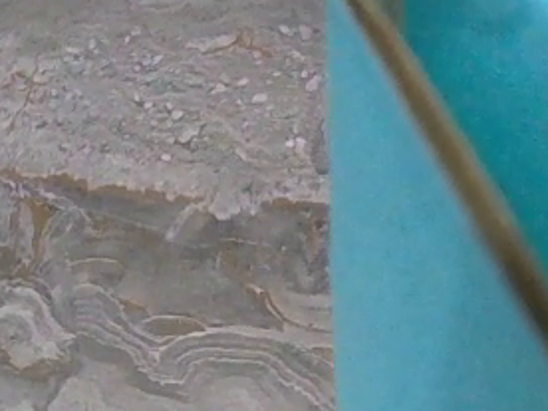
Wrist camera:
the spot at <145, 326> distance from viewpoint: 21.3cm.
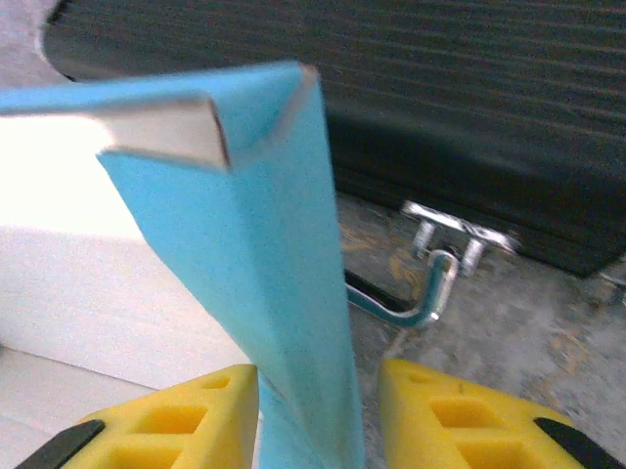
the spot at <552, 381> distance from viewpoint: 12.2cm.
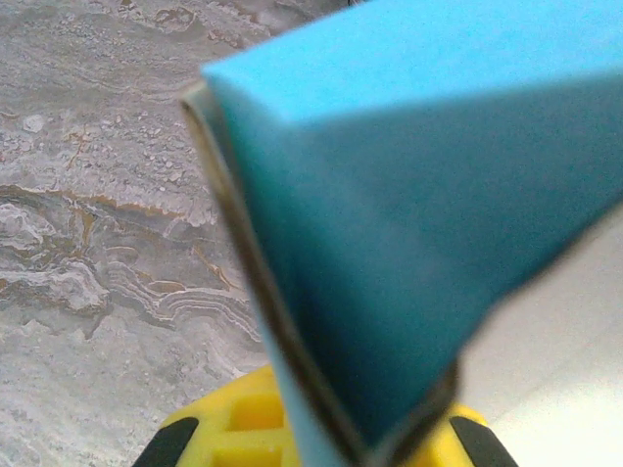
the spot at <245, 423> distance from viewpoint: 7.0cm.
